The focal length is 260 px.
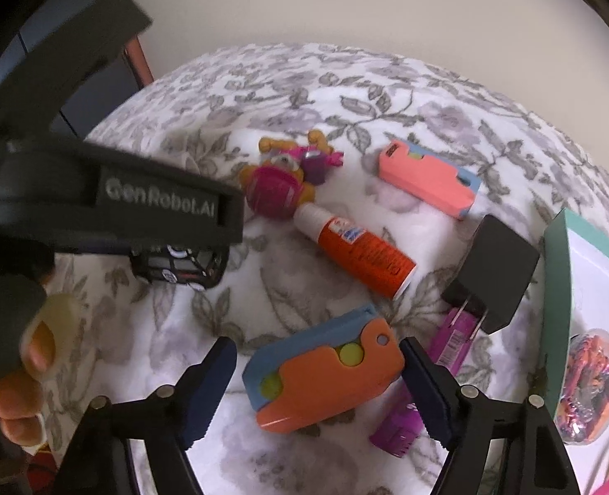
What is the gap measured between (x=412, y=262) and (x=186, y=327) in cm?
13.4

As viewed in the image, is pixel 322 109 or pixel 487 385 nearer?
pixel 487 385

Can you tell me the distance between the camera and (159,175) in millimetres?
58

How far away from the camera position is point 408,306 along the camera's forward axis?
4.94 inches

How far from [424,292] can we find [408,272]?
25 millimetres

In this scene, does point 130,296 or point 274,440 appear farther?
point 130,296

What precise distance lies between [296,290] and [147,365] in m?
0.109

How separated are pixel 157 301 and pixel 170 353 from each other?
38 mm

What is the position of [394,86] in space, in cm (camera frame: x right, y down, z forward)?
(10.6, -20.0, 25.4)

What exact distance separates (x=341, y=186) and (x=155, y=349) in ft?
0.543

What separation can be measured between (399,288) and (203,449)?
0.137 m

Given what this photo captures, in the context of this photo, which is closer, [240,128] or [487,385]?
[487,385]

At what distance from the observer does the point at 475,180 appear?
0.464ft

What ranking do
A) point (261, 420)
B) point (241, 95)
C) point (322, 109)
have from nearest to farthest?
point (261, 420) → point (322, 109) → point (241, 95)

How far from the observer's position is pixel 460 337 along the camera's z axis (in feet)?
0.334

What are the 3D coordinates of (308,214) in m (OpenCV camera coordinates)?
(0.002, -0.019, 0.146)

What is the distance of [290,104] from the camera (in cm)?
25.2

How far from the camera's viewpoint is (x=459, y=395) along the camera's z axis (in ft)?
0.201

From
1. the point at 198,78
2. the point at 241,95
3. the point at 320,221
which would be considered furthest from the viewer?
the point at 198,78

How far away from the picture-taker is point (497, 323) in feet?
0.311

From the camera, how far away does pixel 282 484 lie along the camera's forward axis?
86 millimetres

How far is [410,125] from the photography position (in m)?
0.206

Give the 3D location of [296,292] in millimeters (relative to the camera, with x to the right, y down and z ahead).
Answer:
(-5, 25, 139)
